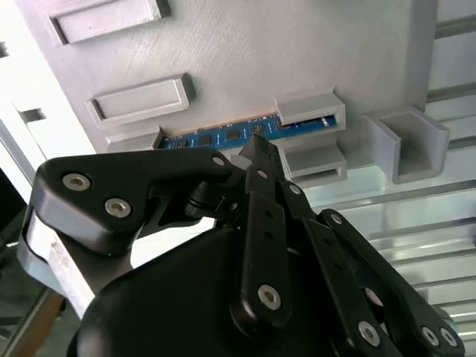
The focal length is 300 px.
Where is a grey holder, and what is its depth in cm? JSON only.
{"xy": [407, 143], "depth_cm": 18.6}
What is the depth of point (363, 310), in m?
0.075
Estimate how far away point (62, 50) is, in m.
0.163
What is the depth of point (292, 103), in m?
0.177
